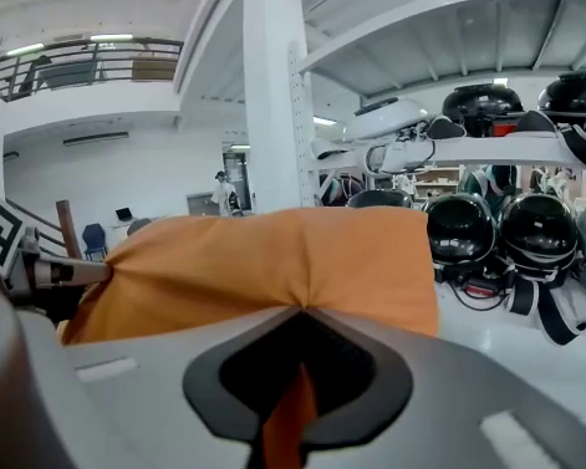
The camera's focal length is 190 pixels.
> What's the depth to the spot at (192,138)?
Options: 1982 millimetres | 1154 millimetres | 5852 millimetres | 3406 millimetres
3406 millimetres
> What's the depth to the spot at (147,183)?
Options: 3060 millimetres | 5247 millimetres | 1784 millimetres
3060 millimetres
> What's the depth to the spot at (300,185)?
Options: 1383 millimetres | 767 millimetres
767 millimetres
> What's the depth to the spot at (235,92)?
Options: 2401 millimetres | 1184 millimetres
2401 millimetres
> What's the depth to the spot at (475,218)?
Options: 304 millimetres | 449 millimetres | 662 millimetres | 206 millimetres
449 millimetres
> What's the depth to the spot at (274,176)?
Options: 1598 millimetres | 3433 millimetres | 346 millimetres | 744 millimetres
744 millimetres
